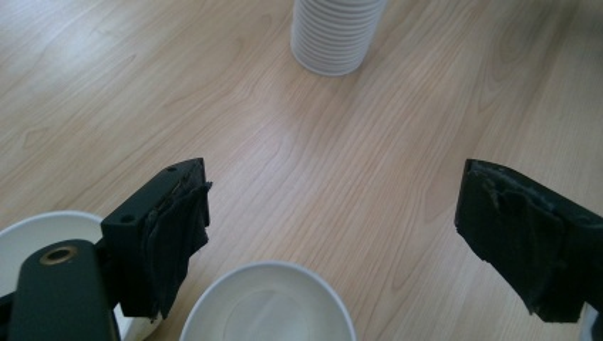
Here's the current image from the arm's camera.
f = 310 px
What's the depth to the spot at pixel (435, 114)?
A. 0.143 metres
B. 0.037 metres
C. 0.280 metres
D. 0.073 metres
C.
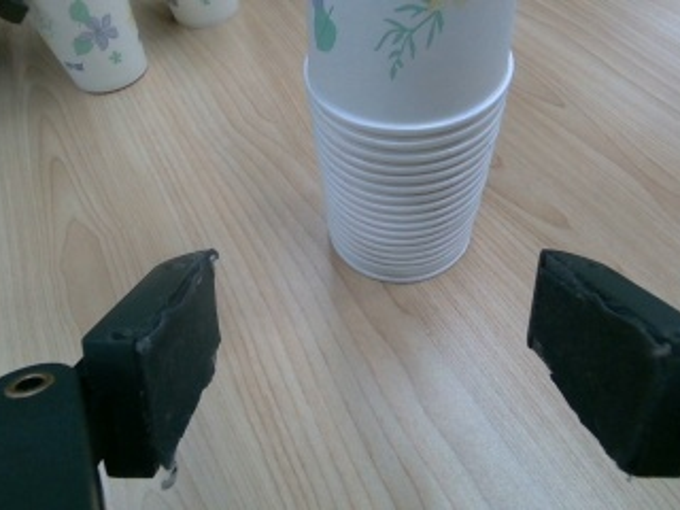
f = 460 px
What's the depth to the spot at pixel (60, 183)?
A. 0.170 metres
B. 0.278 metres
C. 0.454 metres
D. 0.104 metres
B.
